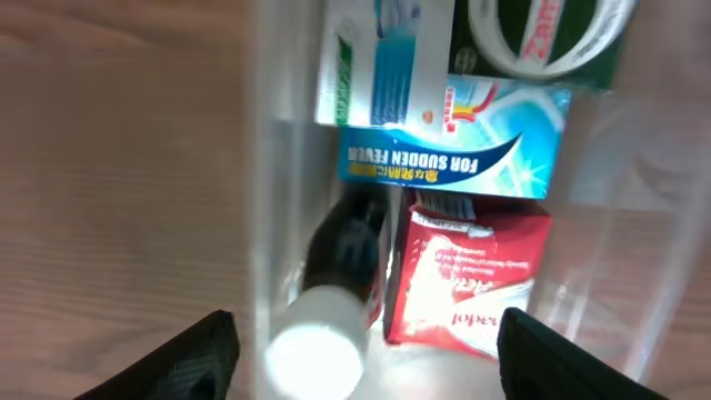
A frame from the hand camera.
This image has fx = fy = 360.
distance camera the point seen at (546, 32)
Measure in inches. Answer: 5.0 inches, roughly.
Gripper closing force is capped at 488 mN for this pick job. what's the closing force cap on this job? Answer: The closing force is capped at 488 mN.
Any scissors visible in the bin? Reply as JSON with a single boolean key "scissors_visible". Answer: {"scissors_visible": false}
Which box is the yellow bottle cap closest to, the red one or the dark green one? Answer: The bottle's cap is white, not yellow, and it's closest to the red box.
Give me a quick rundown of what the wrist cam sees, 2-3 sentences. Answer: A clear plastic bin sits on a brown wood-look surface and holds several small boxes in blue, red, white and dark green, plus a dark bottle with a white cap. Two black gripper fingers show at the bottom edge. The image is somewhat blurry.
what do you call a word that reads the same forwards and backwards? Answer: A palindrome
